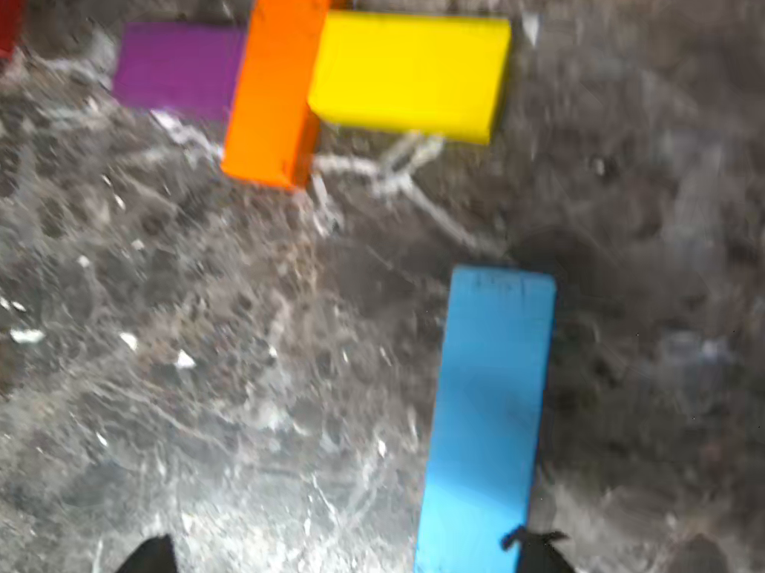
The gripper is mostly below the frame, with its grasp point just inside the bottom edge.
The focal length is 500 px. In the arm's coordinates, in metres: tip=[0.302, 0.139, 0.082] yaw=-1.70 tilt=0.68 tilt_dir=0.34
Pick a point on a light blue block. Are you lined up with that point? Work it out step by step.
Light blue block: at (488, 429)
Going straight down, the gripper lands at: (413, 474)
Offset right in the image ≈ 0.024 m
Offset up in the image ≈ 0.016 m
Image right, in the arm's axes = (cos(yaw), sin(yaw)) = (cos(-1.70), sin(-1.70)) = (-0.129, -0.992)
Image up, in the arm's axes = (-sin(yaw), cos(yaw)) = (0.992, -0.129)
Move = offset right * image right + offset up * image up = 0.024 * (-0.129, -0.992) + 0.016 * (0.992, -0.129) = (0.013, -0.026) m
Goal = tip + move = (0.302, 0.139) + (0.013, -0.026) = (0.315, 0.113) m
Distance to move = sqrt(0.013^2 + (-0.026)^2) = 0.029 m
Lined up (within 0.02 m)? 0.029 >= 0.02, so no
